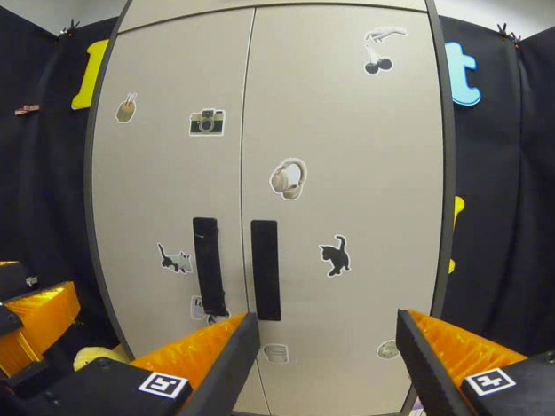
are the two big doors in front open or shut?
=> shut
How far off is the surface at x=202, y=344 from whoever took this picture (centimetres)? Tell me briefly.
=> About 12.0cm.
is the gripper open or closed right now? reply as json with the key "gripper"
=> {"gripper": "open"}
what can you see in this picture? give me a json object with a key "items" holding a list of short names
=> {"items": ["cabinet", "black handles", "stickers", "black curtain", "orange gripper fingers", "square black-and-white markers", "yellow letter shape", "blue letter shape"]}
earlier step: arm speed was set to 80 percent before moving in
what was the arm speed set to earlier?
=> 80 percent
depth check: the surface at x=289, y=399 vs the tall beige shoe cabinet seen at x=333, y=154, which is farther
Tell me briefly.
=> The surface at x=289, y=399, by depth.
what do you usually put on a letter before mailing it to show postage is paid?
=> a stamp
